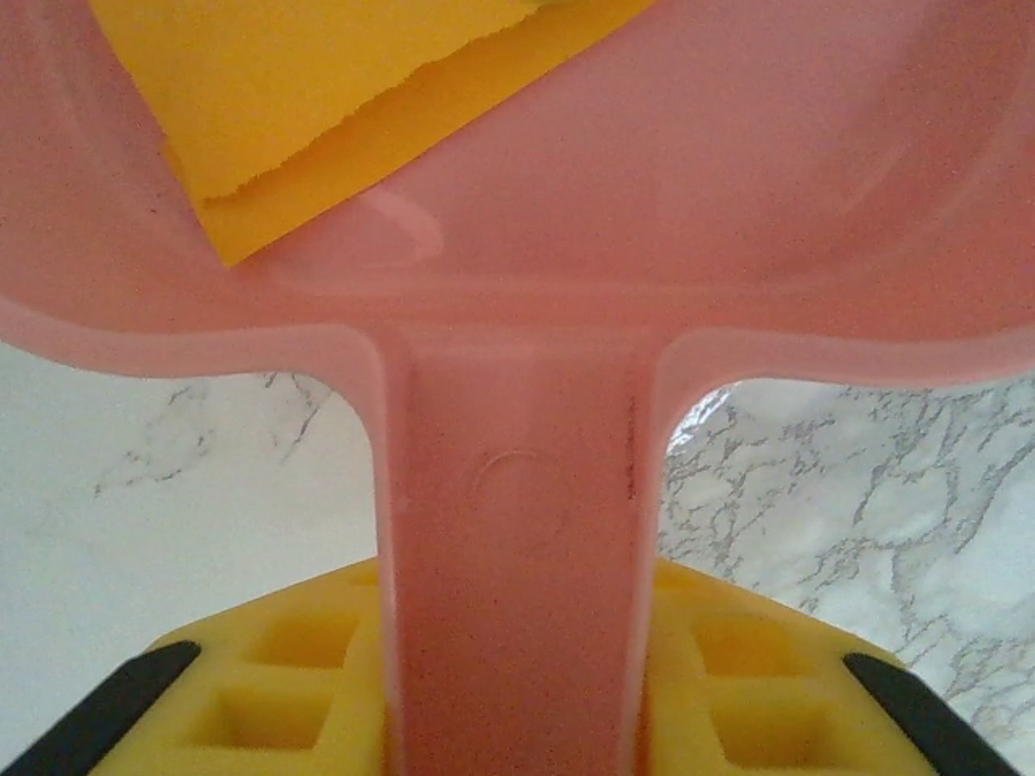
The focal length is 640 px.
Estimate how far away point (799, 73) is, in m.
0.083
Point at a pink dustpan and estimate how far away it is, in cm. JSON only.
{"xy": [749, 189], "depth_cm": 8.7}
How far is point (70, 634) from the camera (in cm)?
14.8
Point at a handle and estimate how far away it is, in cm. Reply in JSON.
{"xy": [519, 469], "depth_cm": 5.7}
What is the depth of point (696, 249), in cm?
8.8
